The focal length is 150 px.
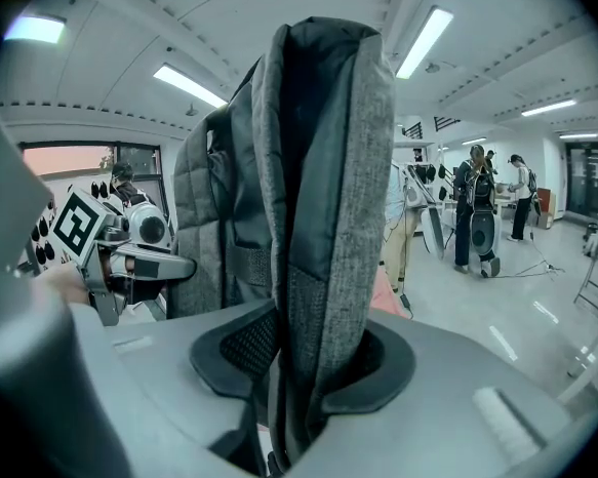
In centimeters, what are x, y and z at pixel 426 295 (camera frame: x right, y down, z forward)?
(131.9, 62.4, 129.7)

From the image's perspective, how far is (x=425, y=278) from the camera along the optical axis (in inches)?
60.08

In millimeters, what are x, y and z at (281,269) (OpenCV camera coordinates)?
(-11, 19, 94)

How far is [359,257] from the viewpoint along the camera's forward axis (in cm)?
6.0

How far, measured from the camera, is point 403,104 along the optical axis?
7.084 ft

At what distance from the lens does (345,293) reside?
0.208ft

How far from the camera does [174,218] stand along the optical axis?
280.8cm

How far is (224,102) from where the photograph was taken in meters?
1.627

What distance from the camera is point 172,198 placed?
2714 mm

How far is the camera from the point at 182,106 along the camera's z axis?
1726 millimetres

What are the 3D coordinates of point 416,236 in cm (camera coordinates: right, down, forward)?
(234.6, -1.6, 261.5)

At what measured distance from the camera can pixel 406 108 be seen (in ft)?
7.162
